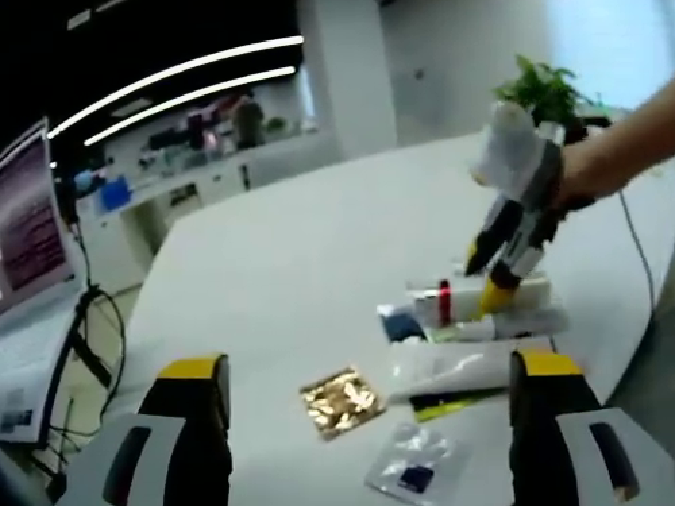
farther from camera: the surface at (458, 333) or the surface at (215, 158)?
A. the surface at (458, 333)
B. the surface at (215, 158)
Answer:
B.
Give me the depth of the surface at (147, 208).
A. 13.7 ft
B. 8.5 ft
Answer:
B.
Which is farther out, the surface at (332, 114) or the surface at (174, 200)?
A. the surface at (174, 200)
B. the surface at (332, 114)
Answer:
A.
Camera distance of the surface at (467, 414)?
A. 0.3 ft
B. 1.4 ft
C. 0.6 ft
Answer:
C.
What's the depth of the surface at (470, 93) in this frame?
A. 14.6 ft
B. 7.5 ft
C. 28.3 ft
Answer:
B.
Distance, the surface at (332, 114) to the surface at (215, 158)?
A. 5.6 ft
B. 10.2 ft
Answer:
A.
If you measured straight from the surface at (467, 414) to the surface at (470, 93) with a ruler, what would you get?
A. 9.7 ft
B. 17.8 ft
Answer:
A.
